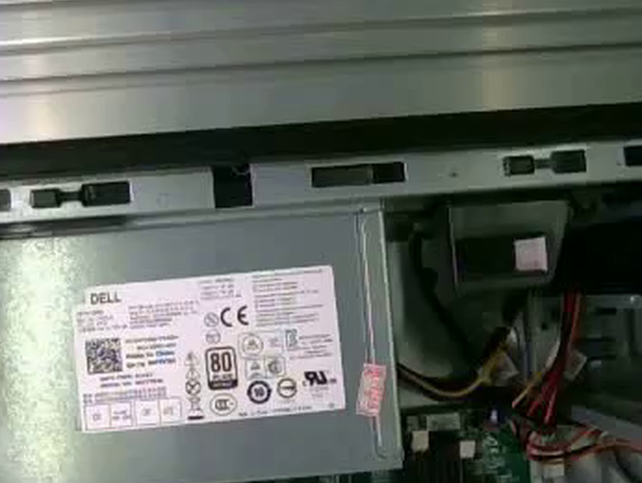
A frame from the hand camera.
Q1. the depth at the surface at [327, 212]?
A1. 218 millimeters

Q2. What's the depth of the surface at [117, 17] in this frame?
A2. 373 millimeters

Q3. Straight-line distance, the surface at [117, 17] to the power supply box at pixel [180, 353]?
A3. 229 millimeters

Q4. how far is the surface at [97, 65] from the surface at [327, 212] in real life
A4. 208 millimeters

